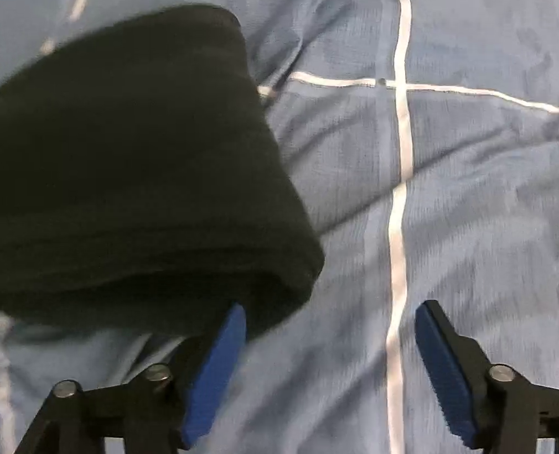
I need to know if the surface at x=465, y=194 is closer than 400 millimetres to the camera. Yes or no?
Yes.
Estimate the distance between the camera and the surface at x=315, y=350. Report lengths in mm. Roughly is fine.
171 millimetres.
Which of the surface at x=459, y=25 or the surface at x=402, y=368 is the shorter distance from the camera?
The surface at x=402, y=368, I think.
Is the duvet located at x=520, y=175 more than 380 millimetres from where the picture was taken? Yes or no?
No.
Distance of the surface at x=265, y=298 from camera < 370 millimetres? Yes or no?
Yes.
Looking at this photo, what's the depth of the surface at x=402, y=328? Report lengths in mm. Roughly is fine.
It's roughly 170 millimetres from the lens.
